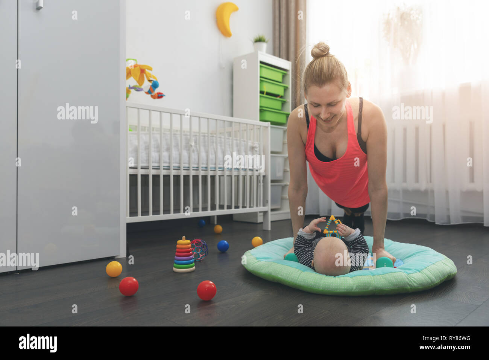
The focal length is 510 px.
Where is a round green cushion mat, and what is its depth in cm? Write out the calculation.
Location: (357, 281)
Edge pixels: (244, 267), (456, 273)
Apparent span = √((456 - 244)² + (273 - 267)²) = 212 px
Actual span ≈ 86.8 cm
Depth = focal length × actual span / apparent span = 510 × 86.8 / 212 = 208.8 cm
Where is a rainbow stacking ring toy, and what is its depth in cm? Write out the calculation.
Location: (184, 257)
Edge pixels: (183, 272), (184, 236)
Apparent span = √((184 - 183)² + (272 - 236)²) = 36 px
Actual span ≈ 16.6 cm
Depth = focal length × actual span / apparent span = 510 × 16.6 / 36 = 235.2 cm
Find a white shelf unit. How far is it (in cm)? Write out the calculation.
Location: (277, 132)
Edge pixels: (254, 51), (277, 219)
Apparent span = √((277 - 254)² + (219 - 51)²) = 170 px
Actual span ≈ 145.4 cm
Depth = focal length × actual span / apparent span = 510 × 145.4 / 170 = 436.2 cm
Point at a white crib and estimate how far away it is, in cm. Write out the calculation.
Location: (195, 165)
Edge pixels: (127, 157), (270, 173)
Apparent span = √((270 - 127)² + (173 - 157)²) = 144 px
Actual span ≈ 99.9 cm
Depth = focal length × actual span / apparent span = 510 × 99.9 / 144 = 353.8 cm
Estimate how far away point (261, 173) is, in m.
3.793
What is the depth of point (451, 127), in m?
3.637
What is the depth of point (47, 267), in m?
2.446
